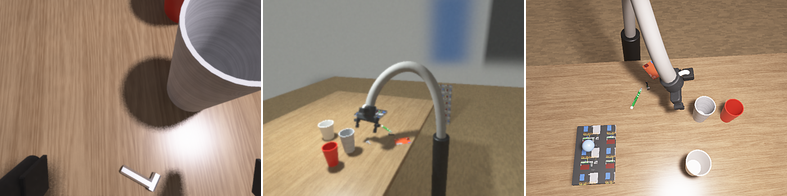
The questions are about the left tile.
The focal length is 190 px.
depth gap pixel <116, 34> vs the hex key at pixel <141, 178>: 55 millimeters.
real distance the hex key at pixel <141, 178> to the cup at pixel <225, 44>: 143 millimeters.
Euclidean distance pixel <194, 43> to pixel <73, 90>: 135 millimeters.
